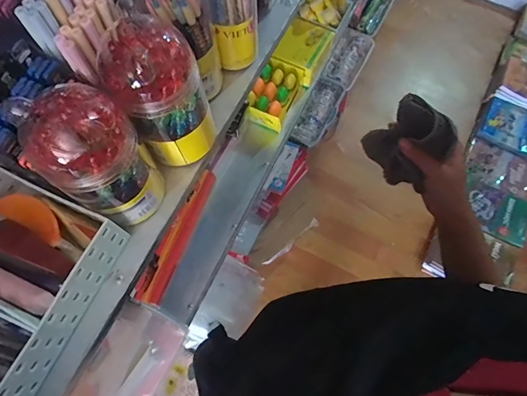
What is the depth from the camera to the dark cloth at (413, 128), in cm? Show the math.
Opposite edges: (440, 112), (386, 181)
Actual size parallel to the image plane ≈ 10.6 cm
Size in pixels = √((440 − 386)² + (181 − 112)²) = 88 px
Focal length ≈ 370 px
Depth = focal length × actual size ÷ size in pixels = 370 × 10.6 ÷ 88 = 44.6 cm
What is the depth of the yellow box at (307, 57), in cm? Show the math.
Opposite edges: (329, 29), (300, 84)
Actual size parallel to the image plane ≈ 14.7 cm
Size in pixels = √((329 − 300)² + (84 − 29)²) = 62 px
Depth = focal length × actual size ÷ size in pixels = 370 × 14.7 ÷ 62 = 87.7 cm
